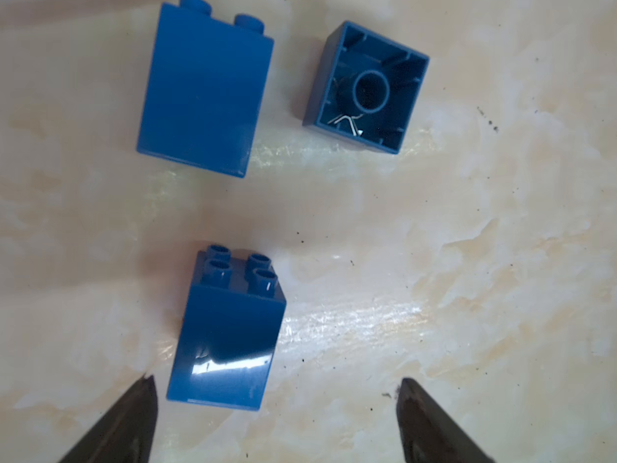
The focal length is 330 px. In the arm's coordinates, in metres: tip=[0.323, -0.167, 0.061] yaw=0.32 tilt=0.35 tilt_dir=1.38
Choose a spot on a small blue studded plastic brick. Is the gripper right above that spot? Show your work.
Small blue studded plastic brick: pixel (228, 346)
Spot straight below the gripper: (270, 361)
Offset right in the picture ≈ -0.014 m
Offset up in the picture ≈ 0.007 m
Picture right, in the arm's axes = (cos(yaw), sin(yaw)) = (cos(0.32), sin(0.32)) = (0.949, 0.315)
Picture up, in the arm's axes = (-sin(yaw), cos(yaw)) = (-0.315, 0.949)
Move = offset right · picture right + offset up · picture up = -0.014 · (0.949, 0.315) + 0.007 · (-0.315, 0.949) = (-0.015, 0.002) m
Target = tip + move = (0.323, -0.167) + (-0.015, 0.002) = (0.308, -0.165) m
Length of the move = √((-0.015)² + 0.002²) = 0.015 m
Lined up (within 0.02 m)? 0.015 < 0.02, so yes
